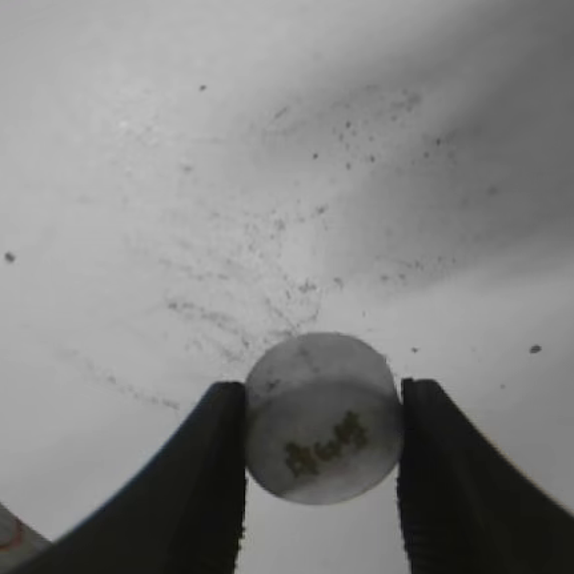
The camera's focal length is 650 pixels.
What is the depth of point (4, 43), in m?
0.14
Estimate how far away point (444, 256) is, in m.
0.15
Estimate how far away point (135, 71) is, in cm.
14.3
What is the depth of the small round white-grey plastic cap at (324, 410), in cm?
11.7
